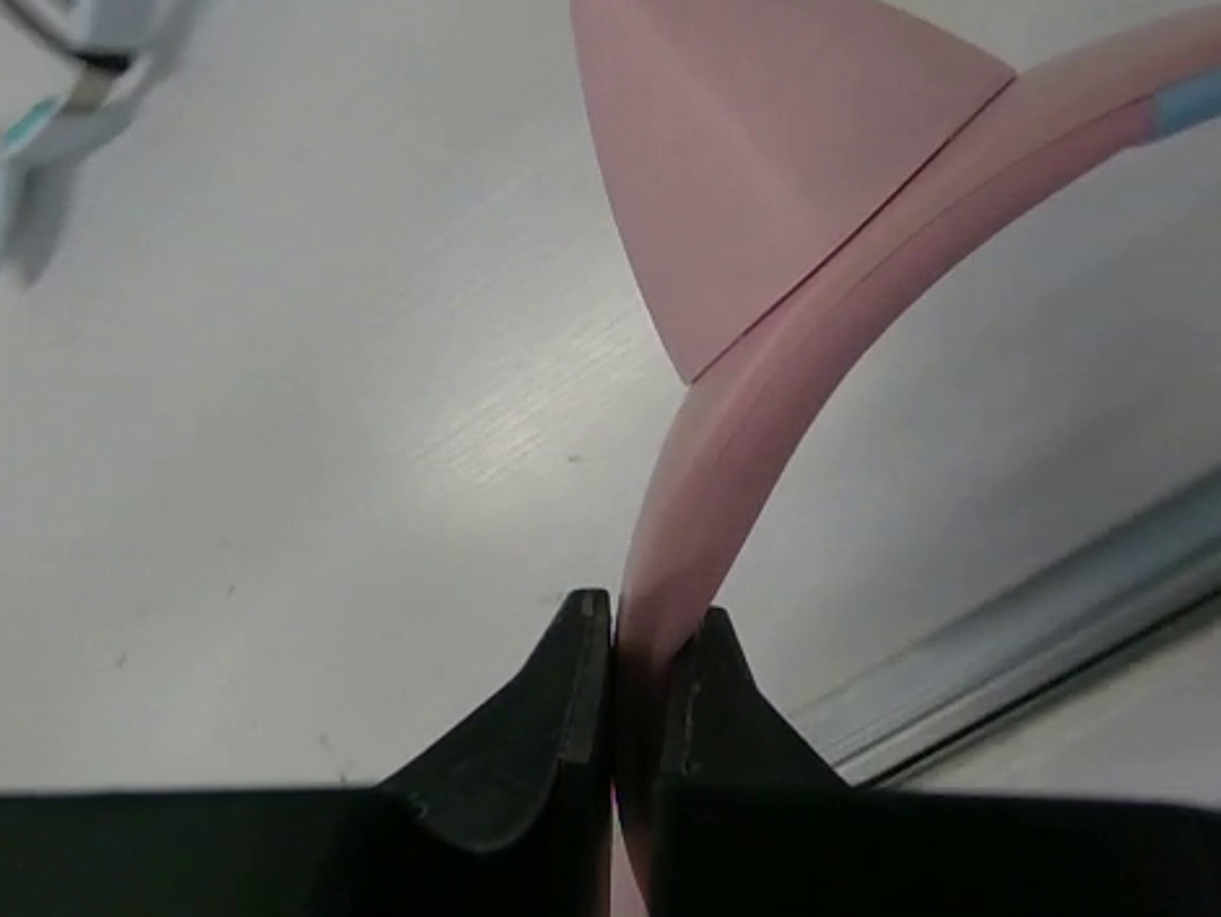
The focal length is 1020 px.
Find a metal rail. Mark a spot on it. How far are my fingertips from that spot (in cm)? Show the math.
Where the fingertips would meet: pixel (652, 620), depth ≈ 14.9 cm
Metal rail: pixel (1162, 559), depth ≈ 33.5 cm
Ahead = object depth − fingertip depth = 33.5 − 14.9 = 18.6 cm
Right of the fingertips ≈ 16.0 cm
Down from the fingertips ≈ 0.1 cm
Straight-line distance = √(ahead² + right² + down²) = √(18.6² + 16.0² + 0.1²) = 24.5 cm
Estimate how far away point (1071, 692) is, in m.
0.346
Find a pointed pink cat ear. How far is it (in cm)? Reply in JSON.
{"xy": [746, 133], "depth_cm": 10.9}
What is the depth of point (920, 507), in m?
0.344
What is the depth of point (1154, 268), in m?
0.314
